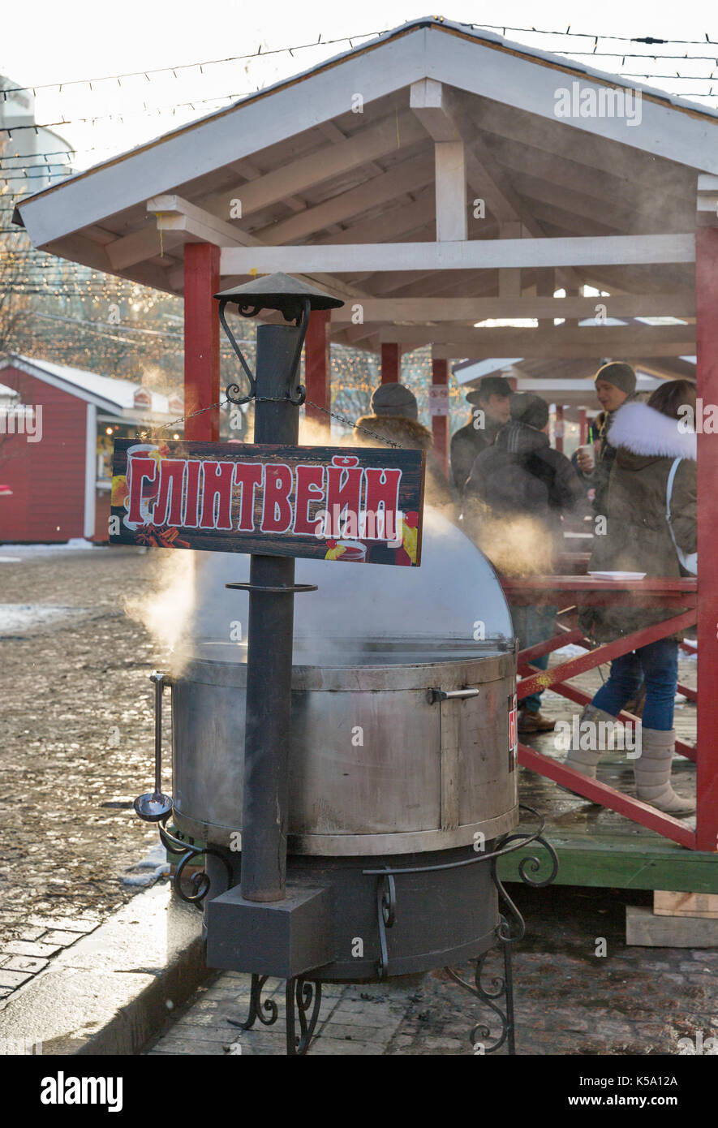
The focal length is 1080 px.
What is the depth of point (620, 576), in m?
4.42
